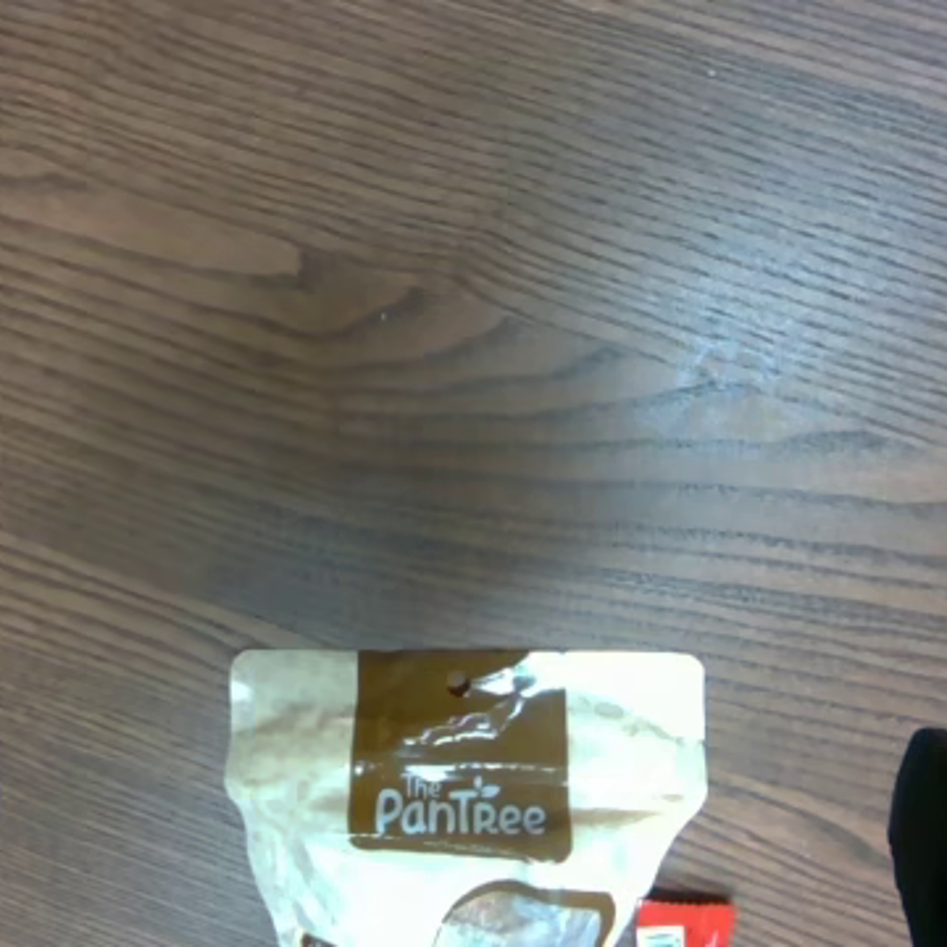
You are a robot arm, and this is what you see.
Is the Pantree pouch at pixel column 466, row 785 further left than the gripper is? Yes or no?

No.

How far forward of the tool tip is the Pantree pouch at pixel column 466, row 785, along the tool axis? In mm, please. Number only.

129

